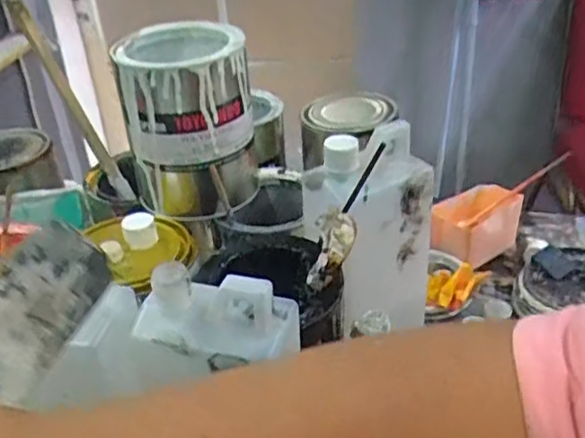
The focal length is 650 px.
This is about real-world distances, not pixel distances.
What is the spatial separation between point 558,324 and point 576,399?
42 mm

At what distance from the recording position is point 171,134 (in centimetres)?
50.7

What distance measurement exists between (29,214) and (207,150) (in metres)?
0.221

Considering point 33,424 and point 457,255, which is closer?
point 33,424

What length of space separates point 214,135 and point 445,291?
0.292 meters

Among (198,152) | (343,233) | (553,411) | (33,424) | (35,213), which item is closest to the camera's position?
(33,424)

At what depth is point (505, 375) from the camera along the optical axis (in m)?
0.266

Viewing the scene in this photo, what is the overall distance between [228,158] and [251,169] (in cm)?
5.4

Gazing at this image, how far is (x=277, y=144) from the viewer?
29.52 inches

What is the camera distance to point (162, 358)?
0.392 metres

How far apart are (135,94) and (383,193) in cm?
20.4

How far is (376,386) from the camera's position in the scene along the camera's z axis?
0.771 ft

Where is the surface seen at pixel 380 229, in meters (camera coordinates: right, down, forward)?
(0.070, 0.008, 0.517)

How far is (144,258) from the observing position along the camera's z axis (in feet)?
1.710

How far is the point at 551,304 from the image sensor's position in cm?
62.6

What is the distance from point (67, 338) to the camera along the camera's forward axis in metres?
0.260

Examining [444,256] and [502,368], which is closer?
[502,368]

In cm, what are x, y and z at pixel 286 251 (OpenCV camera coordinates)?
(-0.5, 2.6, 51.6)

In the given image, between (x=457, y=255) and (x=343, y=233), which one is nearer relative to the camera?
(x=343, y=233)

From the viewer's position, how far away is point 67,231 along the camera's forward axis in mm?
283

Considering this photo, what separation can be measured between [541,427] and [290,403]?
4.17 inches

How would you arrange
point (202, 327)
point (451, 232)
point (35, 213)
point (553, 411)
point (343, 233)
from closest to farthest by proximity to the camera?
1. point (553, 411)
2. point (202, 327)
3. point (343, 233)
4. point (35, 213)
5. point (451, 232)

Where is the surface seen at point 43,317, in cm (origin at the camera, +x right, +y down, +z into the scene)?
(-9.7, 3.8, 25.5)
